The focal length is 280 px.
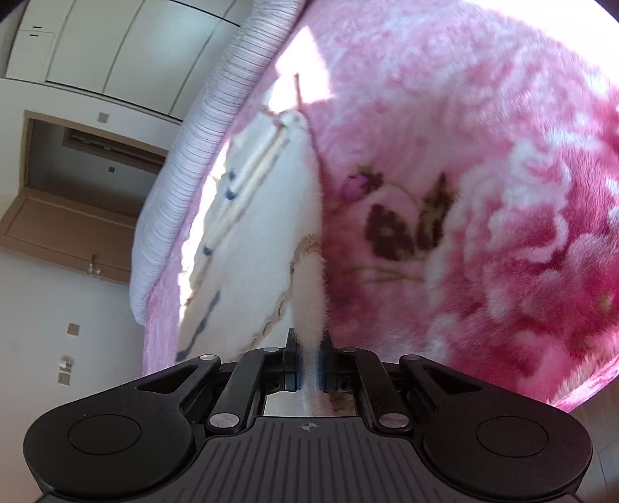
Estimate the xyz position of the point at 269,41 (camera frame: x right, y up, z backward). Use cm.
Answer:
(-7.6, 52.3, -55.4)

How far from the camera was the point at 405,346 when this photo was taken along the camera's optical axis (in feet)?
0.418

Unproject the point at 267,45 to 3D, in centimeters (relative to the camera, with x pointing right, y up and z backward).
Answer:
(-8.1, 51.6, -56.1)

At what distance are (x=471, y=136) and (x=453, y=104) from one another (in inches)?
1.15

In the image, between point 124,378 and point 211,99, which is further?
point 124,378

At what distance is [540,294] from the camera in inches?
3.10

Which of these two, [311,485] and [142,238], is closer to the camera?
[311,485]

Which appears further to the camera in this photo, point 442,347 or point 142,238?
point 142,238

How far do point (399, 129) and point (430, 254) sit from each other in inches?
3.62

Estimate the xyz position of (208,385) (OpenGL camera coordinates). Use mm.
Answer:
(-26, -38, -71)

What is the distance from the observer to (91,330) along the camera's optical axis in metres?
1.596

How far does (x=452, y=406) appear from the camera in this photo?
5.2cm

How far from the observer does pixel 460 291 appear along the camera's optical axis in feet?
0.371

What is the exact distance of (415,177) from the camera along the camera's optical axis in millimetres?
152

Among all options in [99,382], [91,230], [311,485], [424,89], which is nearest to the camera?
[311,485]

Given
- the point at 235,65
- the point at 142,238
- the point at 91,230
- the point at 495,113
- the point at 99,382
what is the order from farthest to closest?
the point at 91,230
the point at 99,382
the point at 142,238
the point at 235,65
the point at 495,113

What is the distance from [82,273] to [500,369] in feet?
7.815

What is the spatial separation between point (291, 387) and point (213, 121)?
0.794 m

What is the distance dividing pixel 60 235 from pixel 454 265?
98.66 inches

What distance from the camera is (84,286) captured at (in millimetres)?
1744

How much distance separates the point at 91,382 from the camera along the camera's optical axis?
1.379 metres

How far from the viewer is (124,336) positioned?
175.7 cm

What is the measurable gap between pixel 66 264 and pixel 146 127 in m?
1.195
